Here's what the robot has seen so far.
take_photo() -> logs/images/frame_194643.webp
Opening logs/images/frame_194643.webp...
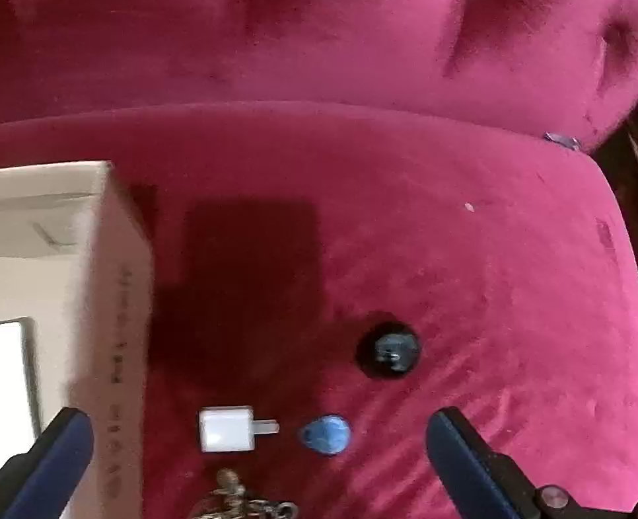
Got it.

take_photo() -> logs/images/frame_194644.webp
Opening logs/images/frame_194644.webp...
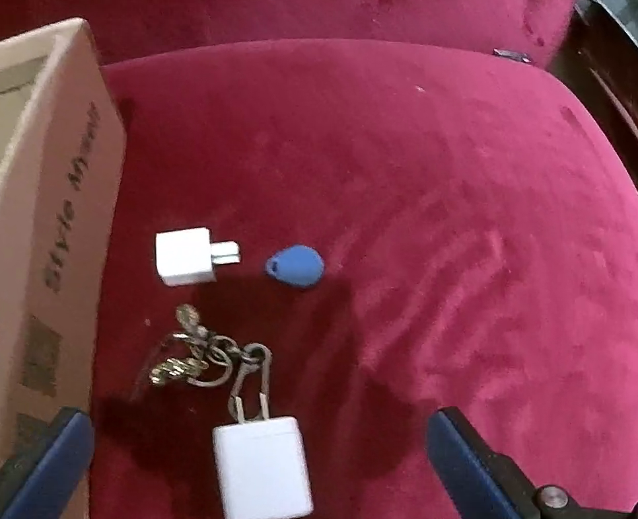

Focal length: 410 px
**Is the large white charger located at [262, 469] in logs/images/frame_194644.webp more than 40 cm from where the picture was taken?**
no

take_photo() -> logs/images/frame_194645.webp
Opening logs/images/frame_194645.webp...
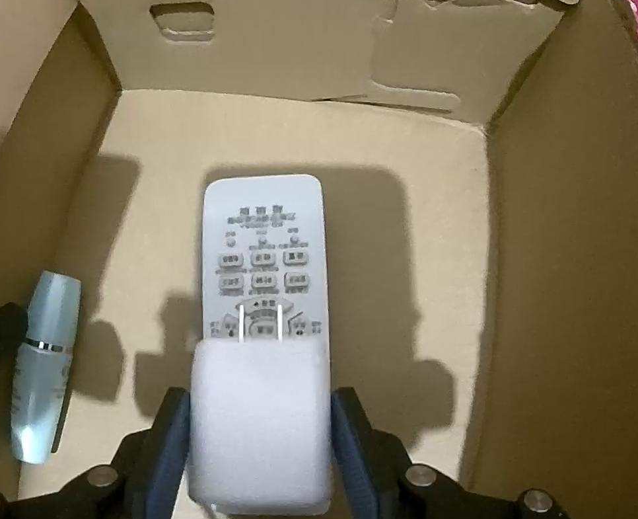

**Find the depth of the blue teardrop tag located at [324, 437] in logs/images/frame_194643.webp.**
24.2 cm

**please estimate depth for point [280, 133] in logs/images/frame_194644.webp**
30.0 cm

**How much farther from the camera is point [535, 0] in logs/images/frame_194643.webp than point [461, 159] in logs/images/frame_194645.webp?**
7.6 cm

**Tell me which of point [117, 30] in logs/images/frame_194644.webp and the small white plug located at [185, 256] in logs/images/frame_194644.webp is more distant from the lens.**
point [117, 30] in logs/images/frame_194644.webp

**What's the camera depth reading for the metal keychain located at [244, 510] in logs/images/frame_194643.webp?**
21.7 cm

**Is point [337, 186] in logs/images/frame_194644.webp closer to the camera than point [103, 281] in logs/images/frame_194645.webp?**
no

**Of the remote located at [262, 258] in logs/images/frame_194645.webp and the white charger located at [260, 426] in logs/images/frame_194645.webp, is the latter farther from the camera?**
no

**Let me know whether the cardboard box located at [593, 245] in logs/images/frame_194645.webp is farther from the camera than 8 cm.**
yes

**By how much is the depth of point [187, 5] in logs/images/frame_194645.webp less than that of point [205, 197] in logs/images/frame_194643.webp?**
15.0 cm

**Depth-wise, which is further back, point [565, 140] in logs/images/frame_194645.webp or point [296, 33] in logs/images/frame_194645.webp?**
point [296, 33] in logs/images/frame_194645.webp

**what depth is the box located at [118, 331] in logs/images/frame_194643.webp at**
19.2 cm

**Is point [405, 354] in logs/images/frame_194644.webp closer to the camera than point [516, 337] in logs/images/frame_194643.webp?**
yes

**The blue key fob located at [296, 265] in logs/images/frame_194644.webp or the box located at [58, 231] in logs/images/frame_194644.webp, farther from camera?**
the blue key fob

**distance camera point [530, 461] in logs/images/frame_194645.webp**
11.3 cm

